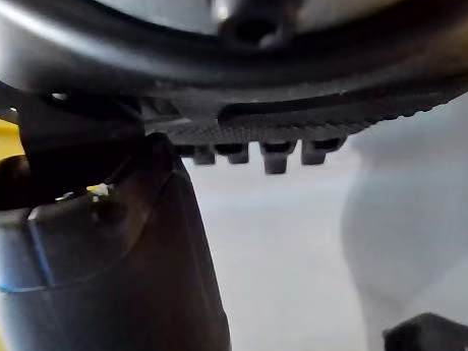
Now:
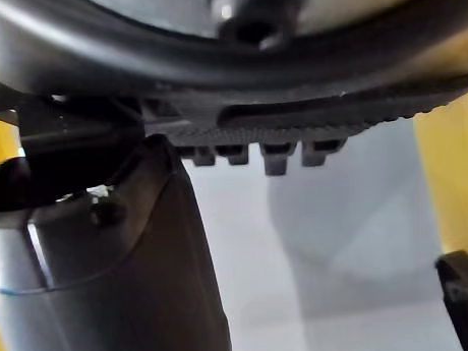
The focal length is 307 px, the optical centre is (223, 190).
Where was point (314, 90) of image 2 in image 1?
on the gripper
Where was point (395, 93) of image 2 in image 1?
on the gripper
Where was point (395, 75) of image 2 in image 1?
on the gripper
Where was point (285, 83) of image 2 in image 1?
on the gripper
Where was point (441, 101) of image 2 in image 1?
on the gripper
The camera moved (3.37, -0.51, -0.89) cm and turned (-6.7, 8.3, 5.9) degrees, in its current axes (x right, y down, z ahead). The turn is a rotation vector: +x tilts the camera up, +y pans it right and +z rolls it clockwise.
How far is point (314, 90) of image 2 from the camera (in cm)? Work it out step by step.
In image 1: it moves with the camera, so can't triangulate
Depth by eye ≈ 6.2 cm
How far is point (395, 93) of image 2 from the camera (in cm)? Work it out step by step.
In image 1: it moves with the camera, so can't triangulate
Depth by eye ≈ 6.8 cm
